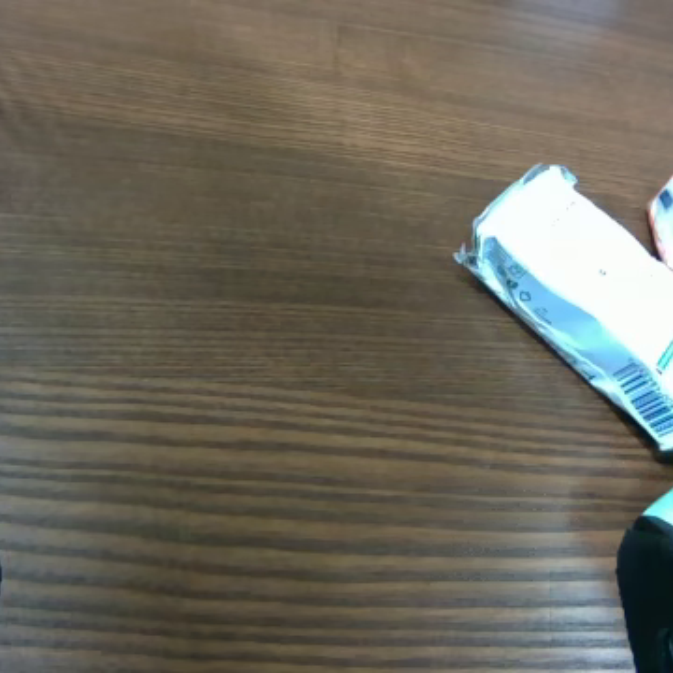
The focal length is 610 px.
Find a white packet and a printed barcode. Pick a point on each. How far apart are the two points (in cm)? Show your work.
White packet: pixel (649, 337), depth: about 23.6 cm
Printed barcode: pixel (657, 410), depth: about 23.1 cm
Difference across the image: about 2.8 cm
Depth difference = 23.6 - 23.1 = 0.5 cm
Distance = sqrt(difference across the image^2 + depth difference^2) = sqrt(2.8^2 + 0.5^2) = 2.8 cm
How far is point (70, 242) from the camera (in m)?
0.229
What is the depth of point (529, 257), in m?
0.241
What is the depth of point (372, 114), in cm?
30.4
